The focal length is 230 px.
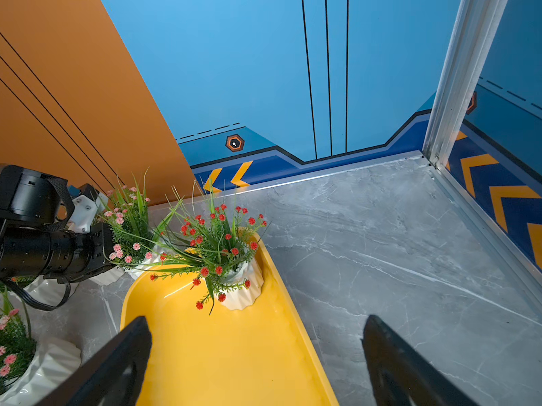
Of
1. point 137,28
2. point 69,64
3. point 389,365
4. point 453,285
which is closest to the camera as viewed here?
point 389,365

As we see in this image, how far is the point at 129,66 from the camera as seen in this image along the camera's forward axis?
1.403ft

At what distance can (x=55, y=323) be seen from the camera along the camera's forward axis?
1.476 ft

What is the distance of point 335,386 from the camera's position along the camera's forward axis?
0.999 ft

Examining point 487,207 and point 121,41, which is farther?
point 487,207

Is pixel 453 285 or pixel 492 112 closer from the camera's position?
pixel 453 285

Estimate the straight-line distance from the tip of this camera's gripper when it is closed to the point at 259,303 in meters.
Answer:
0.32

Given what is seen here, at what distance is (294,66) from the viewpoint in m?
0.45

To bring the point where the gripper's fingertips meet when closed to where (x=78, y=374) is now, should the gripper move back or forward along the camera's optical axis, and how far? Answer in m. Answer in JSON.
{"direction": "back", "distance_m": 0.034}

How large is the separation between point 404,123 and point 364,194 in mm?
188

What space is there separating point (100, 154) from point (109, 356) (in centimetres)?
64.0

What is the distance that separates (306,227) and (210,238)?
0.732 feet

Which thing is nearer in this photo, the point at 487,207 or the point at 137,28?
the point at 137,28

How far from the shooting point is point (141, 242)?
36.9 centimetres

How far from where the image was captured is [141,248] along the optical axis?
0.37m

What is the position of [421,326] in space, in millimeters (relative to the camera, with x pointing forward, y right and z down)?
(330, 205, 158)

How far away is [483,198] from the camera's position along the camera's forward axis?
475 mm

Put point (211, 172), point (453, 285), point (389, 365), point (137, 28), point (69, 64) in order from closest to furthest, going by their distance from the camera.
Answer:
point (389, 365), point (453, 285), point (137, 28), point (69, 64), point (211, 172)

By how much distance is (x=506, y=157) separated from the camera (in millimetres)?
411

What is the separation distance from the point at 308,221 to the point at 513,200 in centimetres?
34.1

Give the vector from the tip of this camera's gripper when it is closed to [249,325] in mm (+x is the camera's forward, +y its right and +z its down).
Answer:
(277, -31, 138)

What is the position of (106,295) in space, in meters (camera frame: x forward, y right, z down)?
(0.469, -0.355, 0.185)

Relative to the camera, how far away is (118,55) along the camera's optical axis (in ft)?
1.36

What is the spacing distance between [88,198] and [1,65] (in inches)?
12.78

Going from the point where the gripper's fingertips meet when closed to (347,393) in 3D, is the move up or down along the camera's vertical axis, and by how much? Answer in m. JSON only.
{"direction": "down", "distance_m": 0.175}

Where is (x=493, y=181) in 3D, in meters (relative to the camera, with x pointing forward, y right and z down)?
(0.446, 0.405, -0.037)

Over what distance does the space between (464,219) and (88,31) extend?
29.11 inches
